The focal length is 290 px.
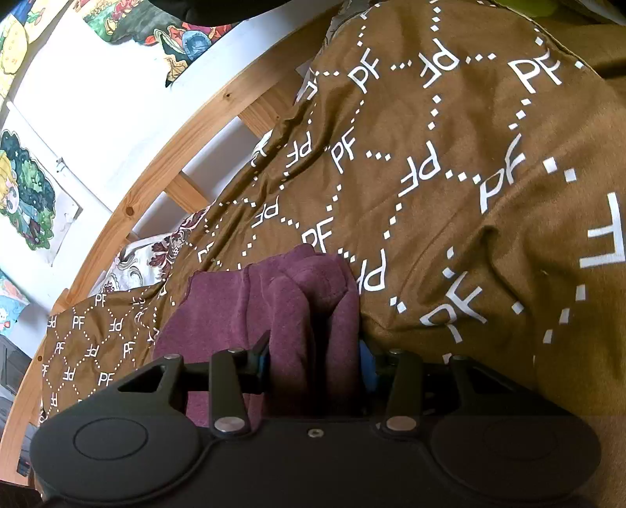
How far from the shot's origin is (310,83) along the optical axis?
23.5 centimetres

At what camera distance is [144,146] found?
0.464 m

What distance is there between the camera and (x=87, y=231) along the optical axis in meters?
0.542

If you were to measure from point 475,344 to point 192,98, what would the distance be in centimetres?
55.0

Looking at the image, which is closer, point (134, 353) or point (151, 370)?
point (151, 370)

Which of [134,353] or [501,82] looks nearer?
[501,82]

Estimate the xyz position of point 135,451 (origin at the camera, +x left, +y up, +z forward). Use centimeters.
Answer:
(3.6, -3.7, 4.2)

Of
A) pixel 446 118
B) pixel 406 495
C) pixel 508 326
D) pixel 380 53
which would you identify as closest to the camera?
pixel 406 495

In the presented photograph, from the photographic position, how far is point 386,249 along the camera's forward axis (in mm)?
166

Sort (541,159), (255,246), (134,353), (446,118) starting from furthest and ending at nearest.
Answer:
(134,353) > (255,246) > (446,118) > (541,159)

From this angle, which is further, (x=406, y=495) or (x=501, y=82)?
(x=501, y=82)

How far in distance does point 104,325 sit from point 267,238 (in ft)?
1.342

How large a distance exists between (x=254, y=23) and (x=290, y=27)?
0.064 m

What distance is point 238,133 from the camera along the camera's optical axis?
1.466 feet

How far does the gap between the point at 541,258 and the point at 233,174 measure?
502 mm

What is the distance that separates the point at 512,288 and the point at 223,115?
0.456 meters

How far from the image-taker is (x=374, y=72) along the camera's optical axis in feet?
0.614

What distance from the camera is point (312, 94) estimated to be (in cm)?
23.8

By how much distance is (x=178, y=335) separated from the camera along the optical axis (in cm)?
21.9

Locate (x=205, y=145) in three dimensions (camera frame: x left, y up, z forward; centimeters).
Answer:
(19.2, 21.3, 44.8)

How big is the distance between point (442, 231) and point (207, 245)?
0.821ft

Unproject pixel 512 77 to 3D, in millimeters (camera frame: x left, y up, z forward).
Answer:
(-97, 95, 97)

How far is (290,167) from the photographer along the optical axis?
0.258 m
